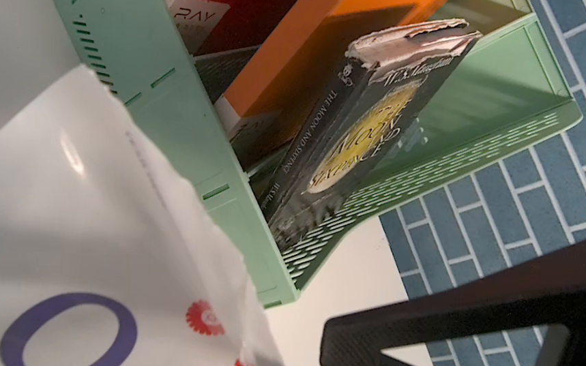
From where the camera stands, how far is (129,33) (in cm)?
29.4

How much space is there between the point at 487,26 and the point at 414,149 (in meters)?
0.13

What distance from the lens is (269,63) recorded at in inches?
10.73

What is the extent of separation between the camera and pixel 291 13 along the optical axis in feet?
0.85

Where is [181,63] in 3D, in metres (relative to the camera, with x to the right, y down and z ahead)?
(-0.071, -0.071, 0.283)

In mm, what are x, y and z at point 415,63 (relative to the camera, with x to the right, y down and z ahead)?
(70, -65, 258)

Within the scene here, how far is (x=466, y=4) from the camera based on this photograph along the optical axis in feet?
1.40

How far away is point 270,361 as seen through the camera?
4.02 inches

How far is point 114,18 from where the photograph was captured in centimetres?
29.6

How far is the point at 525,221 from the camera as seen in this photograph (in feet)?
2.10

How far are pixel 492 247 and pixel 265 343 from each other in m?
0.64

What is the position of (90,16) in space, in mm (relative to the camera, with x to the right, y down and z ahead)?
(-141, -109, 305)

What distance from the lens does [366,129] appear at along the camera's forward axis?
0.31 metres

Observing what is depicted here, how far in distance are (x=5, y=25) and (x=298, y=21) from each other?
19.2cm

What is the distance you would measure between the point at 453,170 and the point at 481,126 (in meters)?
0.08

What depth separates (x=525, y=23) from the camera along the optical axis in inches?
15.69

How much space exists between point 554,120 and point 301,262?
24.6 cm

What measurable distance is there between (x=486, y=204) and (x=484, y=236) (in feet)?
0.14
